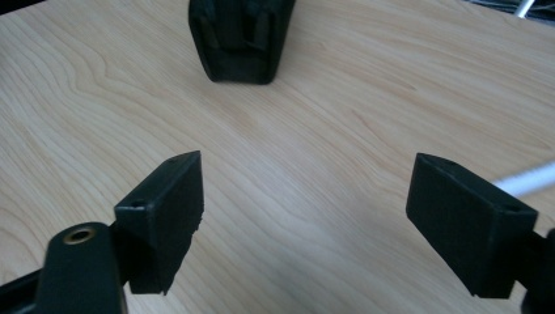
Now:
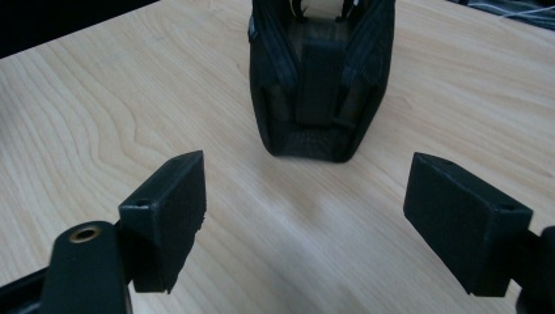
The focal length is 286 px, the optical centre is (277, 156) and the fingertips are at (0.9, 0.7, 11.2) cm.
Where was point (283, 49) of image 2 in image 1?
out of view
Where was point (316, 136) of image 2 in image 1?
[242, 62]
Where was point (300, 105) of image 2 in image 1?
[222, 31]
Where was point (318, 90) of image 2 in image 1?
[232, 17]
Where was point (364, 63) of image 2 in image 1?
out of view
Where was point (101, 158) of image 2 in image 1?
[78, 88]
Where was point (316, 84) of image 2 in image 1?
[229, 12]
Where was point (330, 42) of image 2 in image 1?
out of view
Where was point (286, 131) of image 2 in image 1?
[219, 59]
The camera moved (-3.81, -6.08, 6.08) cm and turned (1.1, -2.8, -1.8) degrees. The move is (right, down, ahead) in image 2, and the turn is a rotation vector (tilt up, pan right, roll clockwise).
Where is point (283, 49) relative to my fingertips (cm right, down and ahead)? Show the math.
Same point in image 1: out of view, so can't triangulate
Depth by eye ≈ 14.6 cm
Right of the camera = (x - centre x) · depth / focal length = (283 - 277) · 14.6 / 286 = 0.3 cm
Down from the camera = (y - centre y) · depth / focal length = (49 - 156) · 14.6 / 286 = -5.5 cm
From the fingertips = (right, down, depth) - fingertips = (0.3, -5.5, 14.6) - (0.9, 0.7, 11.2) = (-0.6, -6.2, 3.4) cm
Between the fingers? no
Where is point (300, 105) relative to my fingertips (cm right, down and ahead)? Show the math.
Same point in image 1: (222, 31)
Lens distortion: small
Corrected for the turn = (222, 31) rotated by (-1.1, 2.8, 1.8) degrees = (241, 37)
Shift in y = 37 - 105 = -68 px
Pixels from centre = 37 - 156 = -119 px
Depth = (focal length · move down - pixels from centre · move ahead) / shift = (286 · (-6.08) - (-119) · 6.08) / (-68) = (-1738.88 - (-723.52)) / (-68) = -1015.36 / (-68) = 14.9 cm
Right of the camera = (x - centre x) · depth / focal length = (300 - 277) · 14.9 / 286 = 1.2 cm
Down from the camera = (y - centre y) · depth / focal length = (105 - 156) · 14.9 / 286 = -2.7 cm
From the fingertips = (right, down, depth) - fingertips = (1.2, -2.7, 14.9) - (0.9, 0.7, 11.2) = (0.3, -3.4, 3.7) cm
Between the fingers? no
